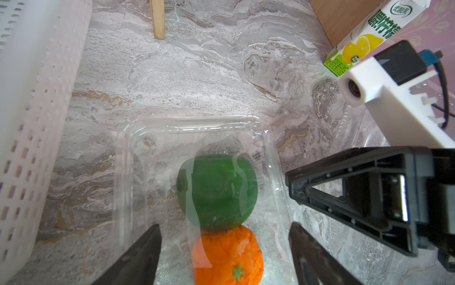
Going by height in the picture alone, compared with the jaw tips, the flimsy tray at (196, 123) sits higher.
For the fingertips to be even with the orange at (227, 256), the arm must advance 1.7 cm.
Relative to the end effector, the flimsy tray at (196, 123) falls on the left.
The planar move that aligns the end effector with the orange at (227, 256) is 0.2 cm right and 5.6 cm down.
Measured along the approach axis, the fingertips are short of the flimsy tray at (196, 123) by 13.1 cm.
